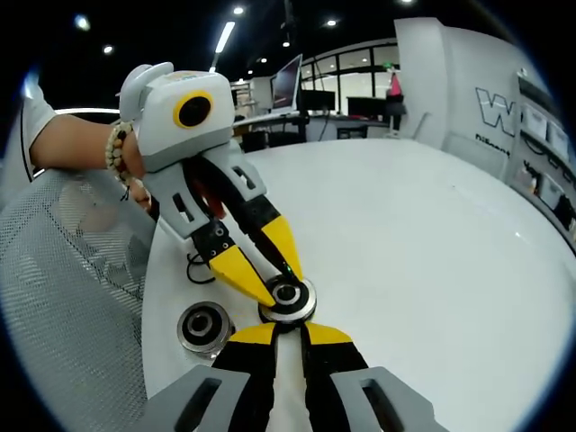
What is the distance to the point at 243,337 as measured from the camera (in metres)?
0.09

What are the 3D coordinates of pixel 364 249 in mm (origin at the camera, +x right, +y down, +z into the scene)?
(76, 21, 184)

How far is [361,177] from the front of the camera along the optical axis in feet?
1.13

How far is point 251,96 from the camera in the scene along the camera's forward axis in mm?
4088

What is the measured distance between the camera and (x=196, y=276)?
16.6cm

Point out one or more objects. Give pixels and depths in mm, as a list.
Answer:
- metal wheel (288, 297): 124 mm

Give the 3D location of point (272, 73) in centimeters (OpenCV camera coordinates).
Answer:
(-50.7, -435.3, 399.1)

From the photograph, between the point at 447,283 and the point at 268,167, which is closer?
the point at 447,283

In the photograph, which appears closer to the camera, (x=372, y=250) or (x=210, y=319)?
(x=210, y=319)

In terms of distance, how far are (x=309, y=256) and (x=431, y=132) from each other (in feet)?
6.28

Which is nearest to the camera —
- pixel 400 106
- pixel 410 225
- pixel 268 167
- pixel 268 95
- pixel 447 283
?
pixel 447 283

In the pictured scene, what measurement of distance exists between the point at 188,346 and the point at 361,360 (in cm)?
10.4

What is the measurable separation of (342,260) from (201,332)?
5.34 inches

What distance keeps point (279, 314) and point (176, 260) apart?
0.14 metres

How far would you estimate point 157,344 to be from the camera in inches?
4.11

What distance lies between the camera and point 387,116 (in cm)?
185.8

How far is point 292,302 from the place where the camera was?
4.77 inches

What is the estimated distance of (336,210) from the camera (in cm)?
24.9
